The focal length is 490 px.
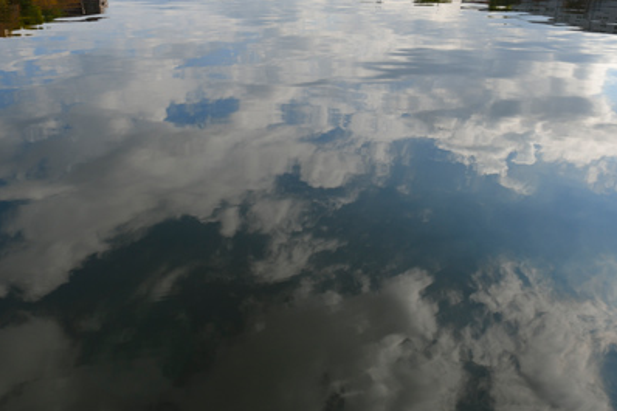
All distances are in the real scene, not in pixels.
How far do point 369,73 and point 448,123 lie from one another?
391cm

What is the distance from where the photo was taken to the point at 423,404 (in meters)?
3.55

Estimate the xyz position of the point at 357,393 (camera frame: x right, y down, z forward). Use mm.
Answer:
(352, 1352, 3619)

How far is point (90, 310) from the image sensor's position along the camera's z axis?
169 inches

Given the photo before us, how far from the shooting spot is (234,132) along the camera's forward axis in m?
8.12

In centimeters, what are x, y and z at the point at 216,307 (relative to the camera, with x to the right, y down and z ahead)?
(-81, 88, 430)

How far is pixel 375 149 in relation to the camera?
24.8ft

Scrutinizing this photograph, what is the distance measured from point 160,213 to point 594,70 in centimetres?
1232

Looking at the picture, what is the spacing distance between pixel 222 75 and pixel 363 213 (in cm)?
727

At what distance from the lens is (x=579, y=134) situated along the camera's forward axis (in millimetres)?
8391

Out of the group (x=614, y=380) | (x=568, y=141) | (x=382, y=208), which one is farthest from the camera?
(x=568, y=141)

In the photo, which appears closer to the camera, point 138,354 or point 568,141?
point 138,354

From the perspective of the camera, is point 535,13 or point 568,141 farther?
point 535,13

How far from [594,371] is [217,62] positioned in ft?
37.7

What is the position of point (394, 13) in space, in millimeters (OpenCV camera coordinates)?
(4424, -9960, 24648)

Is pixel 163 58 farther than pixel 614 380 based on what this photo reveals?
Yes

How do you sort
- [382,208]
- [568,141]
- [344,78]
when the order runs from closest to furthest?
[382,208], [568,141], [344,78]

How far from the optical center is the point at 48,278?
185 inches

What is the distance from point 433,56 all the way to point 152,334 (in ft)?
41.4

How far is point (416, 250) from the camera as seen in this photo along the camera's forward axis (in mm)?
5142

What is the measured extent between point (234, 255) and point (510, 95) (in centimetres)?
800

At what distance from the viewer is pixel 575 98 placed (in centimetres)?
1037

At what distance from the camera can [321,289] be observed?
15.0 ft
